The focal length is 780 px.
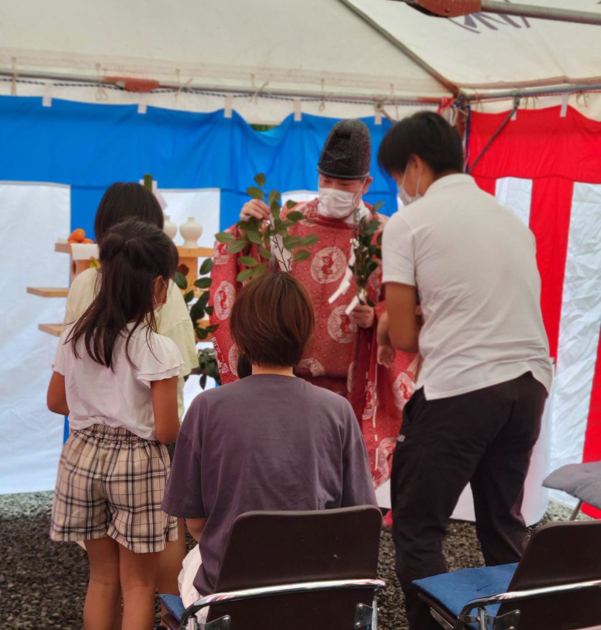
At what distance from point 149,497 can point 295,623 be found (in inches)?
25.9

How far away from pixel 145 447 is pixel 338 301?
1.01m

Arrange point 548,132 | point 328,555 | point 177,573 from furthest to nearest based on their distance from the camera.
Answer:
point 548,132, point 177,573, point 328,555

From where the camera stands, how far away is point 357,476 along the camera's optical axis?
64.6 inches

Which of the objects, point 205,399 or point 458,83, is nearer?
point 205,399

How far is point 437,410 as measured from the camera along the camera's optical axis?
72.9 inches

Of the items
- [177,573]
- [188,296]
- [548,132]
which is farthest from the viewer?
[548,132]

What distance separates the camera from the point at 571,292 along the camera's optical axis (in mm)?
3803

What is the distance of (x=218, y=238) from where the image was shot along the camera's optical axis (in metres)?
2.65

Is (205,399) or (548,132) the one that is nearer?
(205,399)

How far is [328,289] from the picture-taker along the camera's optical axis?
2.78m

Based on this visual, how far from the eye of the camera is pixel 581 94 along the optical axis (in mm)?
3512

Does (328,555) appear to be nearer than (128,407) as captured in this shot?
Yes

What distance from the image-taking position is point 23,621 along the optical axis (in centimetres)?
268

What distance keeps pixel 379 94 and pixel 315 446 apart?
2.88 metres

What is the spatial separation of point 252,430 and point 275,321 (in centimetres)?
22

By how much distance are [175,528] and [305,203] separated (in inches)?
52.2

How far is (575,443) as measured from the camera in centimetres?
385

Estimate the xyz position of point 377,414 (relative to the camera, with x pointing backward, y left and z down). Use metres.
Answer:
(-2.81, -0.28, 0.36)

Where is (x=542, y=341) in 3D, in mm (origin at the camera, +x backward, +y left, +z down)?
(-1882, -583, 64)

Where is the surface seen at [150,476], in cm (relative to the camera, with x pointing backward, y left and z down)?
(-201, 38, 42)

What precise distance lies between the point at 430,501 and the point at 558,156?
8.06 feet

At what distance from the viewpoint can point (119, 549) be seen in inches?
81.7
